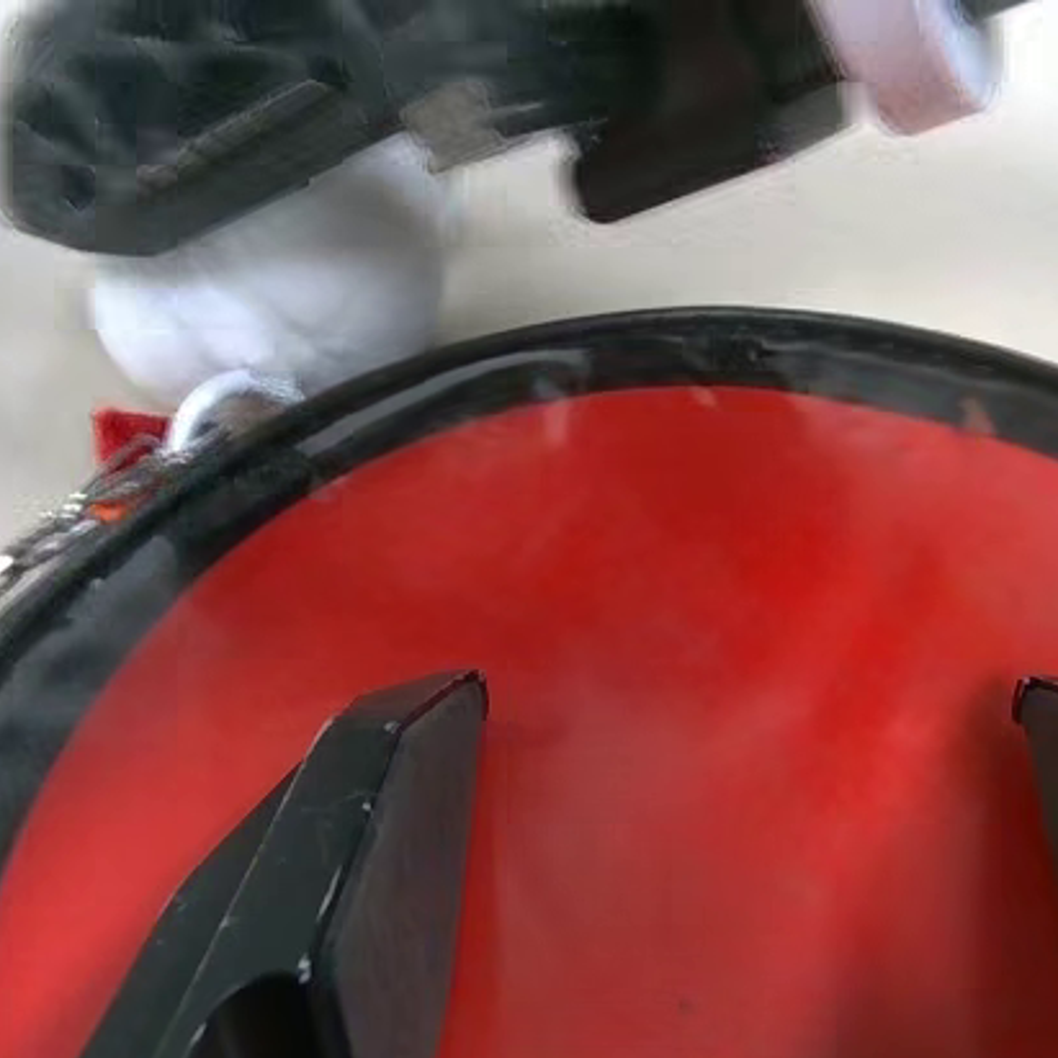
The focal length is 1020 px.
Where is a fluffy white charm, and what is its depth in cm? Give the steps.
Location: (307, 294)
Opposite edges: (119, 365), (449, 228)
Span in the image = sqrt((449 - 119)^2 + (365 - 228)^2) = 357 px
Actual span ≈ 5.3 cm
Distance = focal length * actual span / span in the image = 1020 * 5.3 / 357 = 15.1 cm
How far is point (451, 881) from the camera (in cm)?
9.5
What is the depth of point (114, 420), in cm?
14.6
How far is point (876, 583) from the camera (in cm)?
12.0
